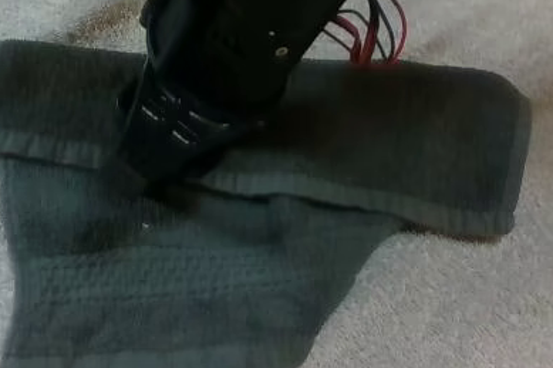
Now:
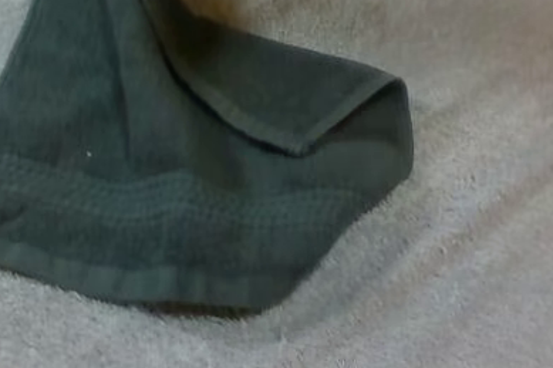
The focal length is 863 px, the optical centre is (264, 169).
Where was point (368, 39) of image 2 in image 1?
out of view
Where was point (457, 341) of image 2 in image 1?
[431, 270]
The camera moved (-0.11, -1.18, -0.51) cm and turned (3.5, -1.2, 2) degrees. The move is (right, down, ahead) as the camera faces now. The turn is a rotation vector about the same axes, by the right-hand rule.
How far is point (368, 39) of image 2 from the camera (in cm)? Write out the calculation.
Same point in image 1: out of view, so can't triangulate
Depth ≈ 56.4 cm
